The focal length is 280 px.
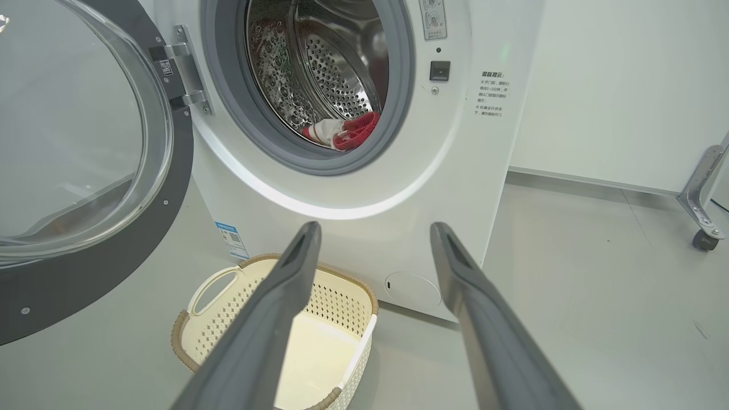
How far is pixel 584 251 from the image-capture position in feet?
2.17

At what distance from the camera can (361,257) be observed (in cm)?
49.1

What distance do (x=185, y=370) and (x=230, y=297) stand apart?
0.498 feet

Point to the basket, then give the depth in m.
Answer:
(207, 328), 0.438 m

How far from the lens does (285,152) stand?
0.45m

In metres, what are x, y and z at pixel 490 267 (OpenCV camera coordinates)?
(0.293, 0.093, 0.640)

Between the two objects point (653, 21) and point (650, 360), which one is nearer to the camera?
point (650, 360)

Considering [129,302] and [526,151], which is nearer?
[129,302]

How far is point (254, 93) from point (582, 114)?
2.658 feet

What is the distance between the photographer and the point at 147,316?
0.57 meters

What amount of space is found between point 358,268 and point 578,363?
0.41 metres

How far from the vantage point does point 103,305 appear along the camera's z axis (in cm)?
59.1

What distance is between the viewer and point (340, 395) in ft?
1.09

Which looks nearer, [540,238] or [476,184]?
[476,184]

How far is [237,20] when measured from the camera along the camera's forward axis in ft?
1.32

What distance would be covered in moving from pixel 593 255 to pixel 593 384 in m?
0.34

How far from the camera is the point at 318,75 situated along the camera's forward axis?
70.7 centimetres

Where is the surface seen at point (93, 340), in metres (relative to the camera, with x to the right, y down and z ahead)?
(-0.535, 0.223, 0.522)
